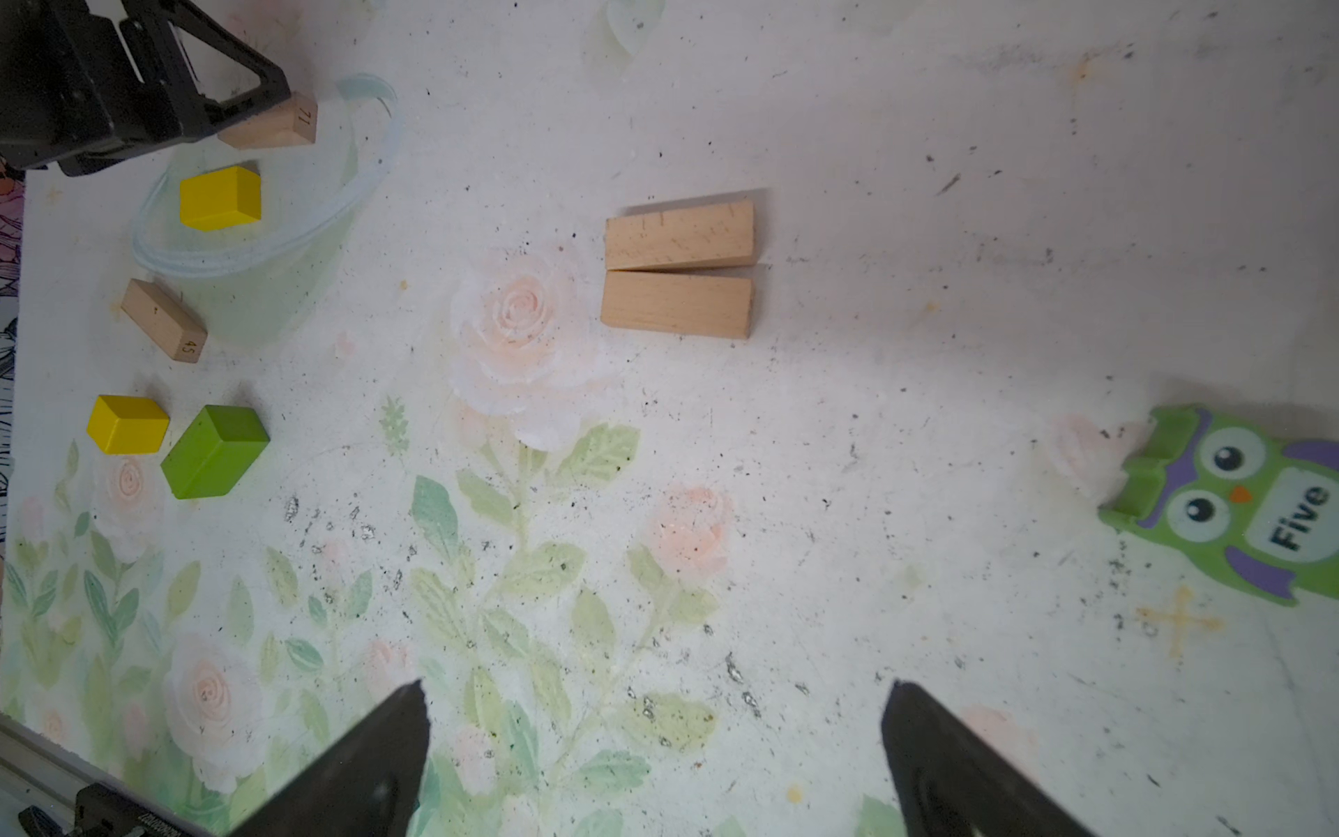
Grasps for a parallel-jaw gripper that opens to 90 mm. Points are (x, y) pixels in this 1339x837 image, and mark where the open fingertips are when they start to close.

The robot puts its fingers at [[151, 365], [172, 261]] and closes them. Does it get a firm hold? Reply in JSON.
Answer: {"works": true}

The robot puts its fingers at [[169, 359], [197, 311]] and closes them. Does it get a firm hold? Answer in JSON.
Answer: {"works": true}

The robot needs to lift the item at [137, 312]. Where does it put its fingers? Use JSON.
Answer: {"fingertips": [[160, 357], [185, 291]]}

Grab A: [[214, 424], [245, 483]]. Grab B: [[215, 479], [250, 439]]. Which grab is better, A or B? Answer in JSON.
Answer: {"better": "A", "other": "too_narrow"}

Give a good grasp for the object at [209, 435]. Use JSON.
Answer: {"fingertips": [[206, 507], [268, 424]]}

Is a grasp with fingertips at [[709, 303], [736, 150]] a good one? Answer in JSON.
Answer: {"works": false, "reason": "finger_hits_object"}

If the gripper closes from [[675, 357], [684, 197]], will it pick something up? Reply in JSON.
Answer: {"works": true}

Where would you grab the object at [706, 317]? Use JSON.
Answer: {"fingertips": [[678, 359], [683, 197]]}

